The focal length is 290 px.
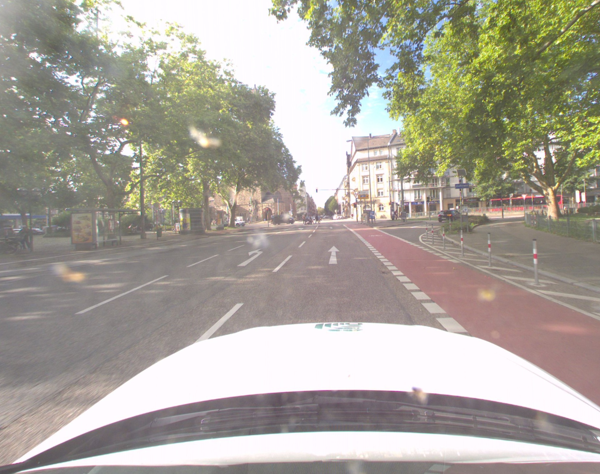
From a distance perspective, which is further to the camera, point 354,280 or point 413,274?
point 413,274

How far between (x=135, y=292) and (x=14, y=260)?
12.4 metres

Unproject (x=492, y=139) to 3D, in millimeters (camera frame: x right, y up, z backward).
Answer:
(6983, 3444, -9621)

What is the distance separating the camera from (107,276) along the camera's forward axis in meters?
9.09

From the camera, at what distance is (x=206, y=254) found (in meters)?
13.3

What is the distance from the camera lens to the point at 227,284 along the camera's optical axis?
6.91 metres

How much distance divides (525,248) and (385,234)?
9951mm

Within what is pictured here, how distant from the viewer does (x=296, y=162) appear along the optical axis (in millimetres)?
47238

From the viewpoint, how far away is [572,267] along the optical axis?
21.2 feet

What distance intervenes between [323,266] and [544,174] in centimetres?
2628

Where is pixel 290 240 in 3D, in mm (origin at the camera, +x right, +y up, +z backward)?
(-453, -207, -17960)

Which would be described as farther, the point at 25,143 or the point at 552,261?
the point at 25,143

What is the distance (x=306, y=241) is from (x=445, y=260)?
937 centimetres

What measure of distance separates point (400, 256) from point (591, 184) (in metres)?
75.9

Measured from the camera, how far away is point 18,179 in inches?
1040

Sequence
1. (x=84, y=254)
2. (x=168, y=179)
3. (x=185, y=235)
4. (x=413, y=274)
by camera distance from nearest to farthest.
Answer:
(x=413, y=274)
(x=84, y=254)
(x=185, y=235)
(x=168, y=179)

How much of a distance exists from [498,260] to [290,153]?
40374 millimetres

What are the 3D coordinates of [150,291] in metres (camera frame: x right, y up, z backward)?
(-3.12, -1.11, -6.82)

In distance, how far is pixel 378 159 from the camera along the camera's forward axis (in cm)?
7350

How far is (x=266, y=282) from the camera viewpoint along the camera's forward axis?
6.86m

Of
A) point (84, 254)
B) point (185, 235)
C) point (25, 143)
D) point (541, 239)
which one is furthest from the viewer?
point (185, 235)

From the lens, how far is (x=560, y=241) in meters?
10.7
